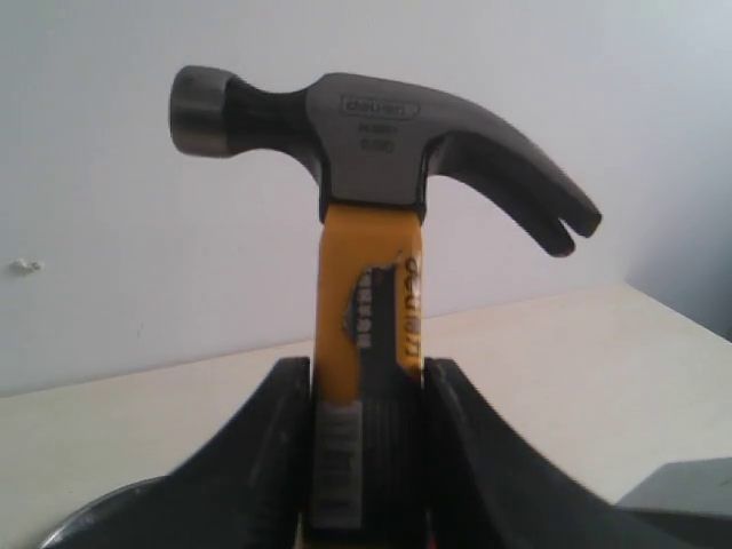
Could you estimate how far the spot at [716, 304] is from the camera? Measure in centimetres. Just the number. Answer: 124.4
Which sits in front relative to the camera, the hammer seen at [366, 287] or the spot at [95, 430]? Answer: hammer seen at [366, 287]
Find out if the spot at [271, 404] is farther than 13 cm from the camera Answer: no
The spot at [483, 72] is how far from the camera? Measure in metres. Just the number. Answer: 0.619
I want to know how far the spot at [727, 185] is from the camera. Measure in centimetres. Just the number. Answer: 102.5
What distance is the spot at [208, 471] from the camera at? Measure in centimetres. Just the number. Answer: 7.4
